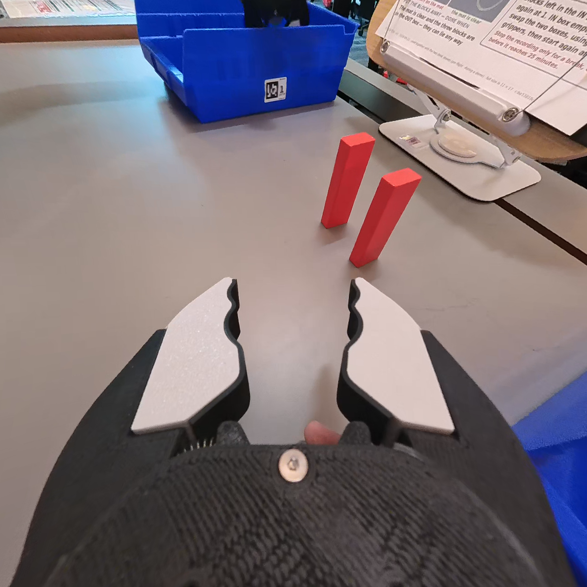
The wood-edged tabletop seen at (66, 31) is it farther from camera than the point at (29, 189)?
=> yes
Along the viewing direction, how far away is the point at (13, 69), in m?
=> 0.417 m
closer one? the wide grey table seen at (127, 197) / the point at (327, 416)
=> the point at (327, 416)
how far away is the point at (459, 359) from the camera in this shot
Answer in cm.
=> 20.6 cm
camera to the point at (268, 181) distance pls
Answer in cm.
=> 31.5 cm
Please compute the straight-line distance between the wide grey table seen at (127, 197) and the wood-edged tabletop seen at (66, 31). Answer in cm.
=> 56.7 cm
